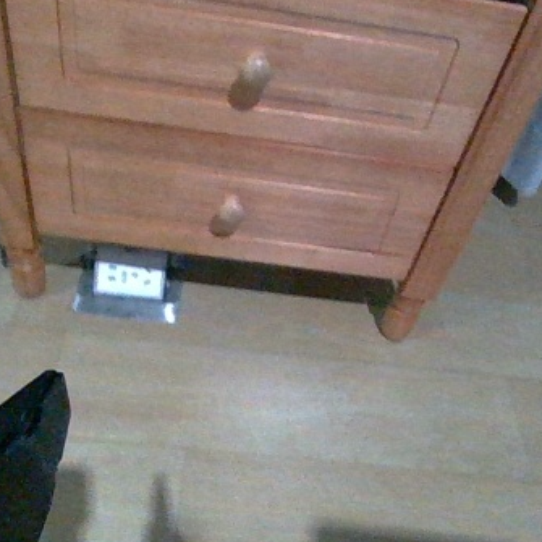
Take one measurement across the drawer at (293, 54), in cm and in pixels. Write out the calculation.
Actual size ~ 35.3 cm
Opposite edges: (6, 10), (493, 85)
Apparent size = sqrt((493 - 6)**2 + (85 - 10)**2) = 493 px
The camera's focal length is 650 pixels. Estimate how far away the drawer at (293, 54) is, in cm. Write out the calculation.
Distance = focal length * actual size / apparent size = 650 * 35.3 / 493 = 46.5 cm
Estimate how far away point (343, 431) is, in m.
0.65
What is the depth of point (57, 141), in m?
0.53
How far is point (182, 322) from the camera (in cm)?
70.6
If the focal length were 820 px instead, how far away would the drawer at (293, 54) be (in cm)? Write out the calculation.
Distance = focal length * actual size / apparent size = 820 * 35.3 / 493 = 58.7 cm
